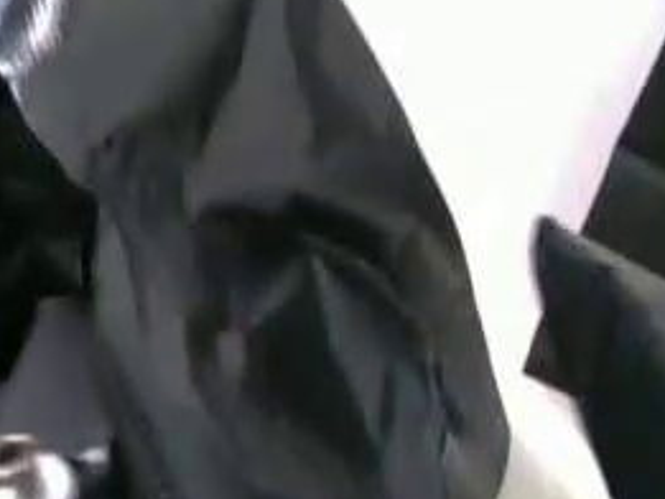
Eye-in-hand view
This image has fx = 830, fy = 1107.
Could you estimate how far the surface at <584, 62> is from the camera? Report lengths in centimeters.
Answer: 46.8
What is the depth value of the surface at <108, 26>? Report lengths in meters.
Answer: 0.111
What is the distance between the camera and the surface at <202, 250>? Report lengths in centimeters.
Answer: 11.2
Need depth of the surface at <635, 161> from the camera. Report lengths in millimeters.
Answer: 409
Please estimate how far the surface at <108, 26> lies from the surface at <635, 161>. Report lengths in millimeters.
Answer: 345
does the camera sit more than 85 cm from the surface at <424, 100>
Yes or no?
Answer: No.
